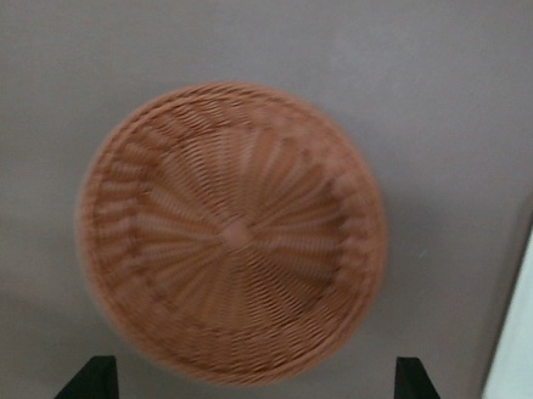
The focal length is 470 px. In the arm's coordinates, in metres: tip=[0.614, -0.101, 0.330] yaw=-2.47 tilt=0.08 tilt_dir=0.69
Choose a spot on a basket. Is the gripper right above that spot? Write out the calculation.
Basket: at (230, 231)
Going straight down, the gripper lands at: (307, 212)
Error right in the image ≈ -0.079 m
Error up in the image ≈ -0.020 m
Image right, in the arm's axes = (cos(yaw), sin(yaw)) = (cos(-2.47), sin(-2.47)) = (-0.783, -0.622)
Image up, in the arm's axes = (-sin(yaw), cos(yaw)) = (0.622, -0.783)
Move = error right × image right + error up × image up = -0.079 × (-0.783, -0.622) + (-0.020) × (0.622, -0.783) = (0.049, 0.065) m
New position = tip + move = (0.614, -0.101) + (0.049, 0.065) = (0.663, -0.036) m
Distance to move = √(0.049² + 0.065²) = 0.081 m
Lined up (within 0.02 m)? 0.081 ≥ 0.02, so no
